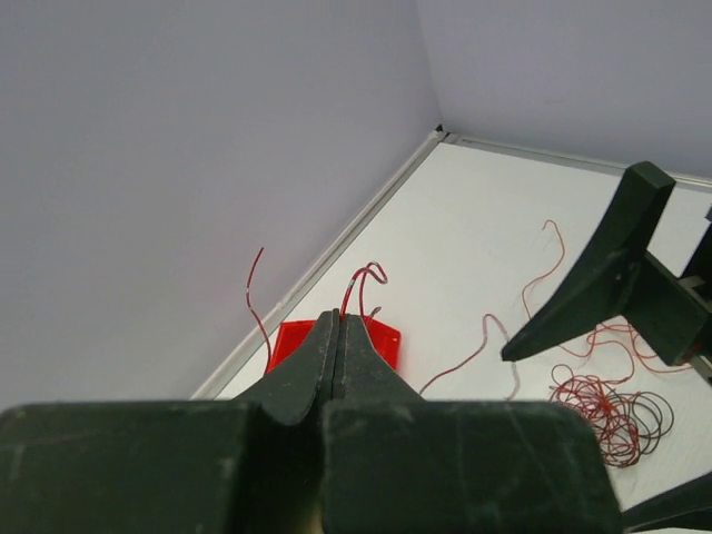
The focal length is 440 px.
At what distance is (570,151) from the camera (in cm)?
83.8

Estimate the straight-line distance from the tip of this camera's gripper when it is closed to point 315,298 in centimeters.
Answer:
64.4

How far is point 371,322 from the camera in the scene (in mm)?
640

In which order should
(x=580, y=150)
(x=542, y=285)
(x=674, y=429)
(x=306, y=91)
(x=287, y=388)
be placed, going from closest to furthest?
(x=287, y=388) < (x=674, y=429) < (x=542, y=285) < (x=306, y=91) < (x=580, y=150)

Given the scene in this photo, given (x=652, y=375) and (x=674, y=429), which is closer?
(x=674, y=429)

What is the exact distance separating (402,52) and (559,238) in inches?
17.95

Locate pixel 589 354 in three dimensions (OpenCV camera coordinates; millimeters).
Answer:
(302, 107, 569)

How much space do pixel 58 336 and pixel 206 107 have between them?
357 mm

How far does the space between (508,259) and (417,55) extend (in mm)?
459

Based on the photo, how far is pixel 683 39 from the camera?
0.594 meters

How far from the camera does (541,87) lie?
777 millimetres

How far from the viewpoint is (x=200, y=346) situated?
28.71 inches

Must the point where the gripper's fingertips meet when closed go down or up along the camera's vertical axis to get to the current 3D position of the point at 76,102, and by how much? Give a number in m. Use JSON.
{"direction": "up", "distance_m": 0.205}

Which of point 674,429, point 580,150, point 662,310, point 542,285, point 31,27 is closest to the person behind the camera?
point 662,310

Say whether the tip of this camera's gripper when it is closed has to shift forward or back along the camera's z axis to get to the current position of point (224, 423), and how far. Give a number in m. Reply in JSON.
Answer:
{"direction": "back", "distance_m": 0.115}

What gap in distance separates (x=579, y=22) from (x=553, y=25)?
3.9 cm

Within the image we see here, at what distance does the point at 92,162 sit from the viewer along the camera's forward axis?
20.15 inches

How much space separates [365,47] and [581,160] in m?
0.446

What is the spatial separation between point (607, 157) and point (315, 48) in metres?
0.558

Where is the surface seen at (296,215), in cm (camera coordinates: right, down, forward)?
(-11.3, -10.4, 78.1)

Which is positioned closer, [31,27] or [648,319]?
[648,319]

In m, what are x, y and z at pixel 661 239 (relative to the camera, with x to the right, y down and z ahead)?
(0.448, -0.050, 0.639)

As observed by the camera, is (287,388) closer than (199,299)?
Yes

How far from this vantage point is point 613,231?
0.210 meters

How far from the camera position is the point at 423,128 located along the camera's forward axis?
37.87 inches

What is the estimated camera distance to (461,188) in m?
0.840

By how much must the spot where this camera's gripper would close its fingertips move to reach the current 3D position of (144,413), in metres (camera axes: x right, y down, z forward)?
(-0.011, -0.005, -0.116)
